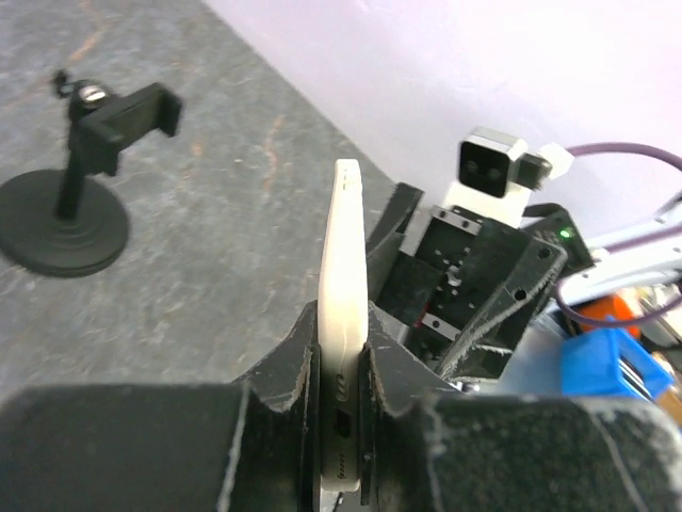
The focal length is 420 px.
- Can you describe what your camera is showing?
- My black gripper fingers are holding a slim white object, seen edge-on, above a mottled grey surface with a black round-based stand on the left, another robotic gripper with a camera on the right, and a blue container near the right edge.
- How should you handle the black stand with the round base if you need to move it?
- Grip it firmly by its upright post and lift it straight up so that it doesn't tip over.
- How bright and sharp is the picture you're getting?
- Brightly lit, but slightly soft
- Give me the range from the camera to the point at (633, 143). Answer in a sentence.
- The range from the camera to the point at (633, 143) is 641 mm.
